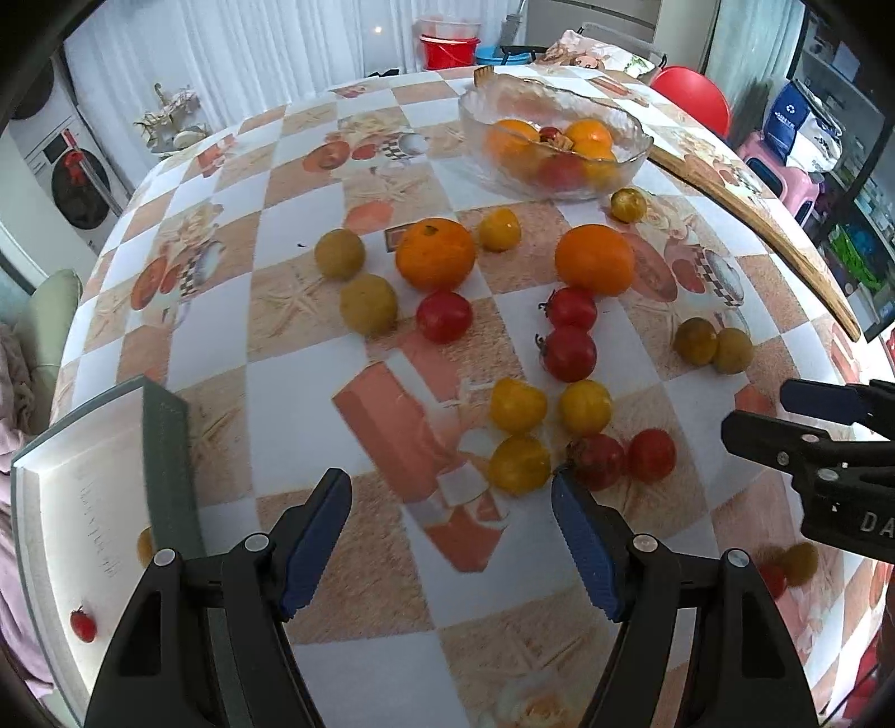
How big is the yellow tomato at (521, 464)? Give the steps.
Actual size ≈ 2.2 cm
Edges: (502, 491), (539, 440)
Size in pixels = √((539 - 502)² + (491 - 440)²) = 63 px
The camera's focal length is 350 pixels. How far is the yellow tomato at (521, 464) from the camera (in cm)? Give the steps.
Distance = focal length · actual size / size in pixels = 350 · 2.2 / 63 = 12.2 cm
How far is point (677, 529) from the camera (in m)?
0.11
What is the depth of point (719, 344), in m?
0.13
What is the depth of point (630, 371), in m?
0.14
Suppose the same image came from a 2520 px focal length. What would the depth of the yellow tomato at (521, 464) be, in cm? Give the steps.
Distance = focal length · actual size / size in pixels = 2520 · 2.2 / 63 = 88.0 cm
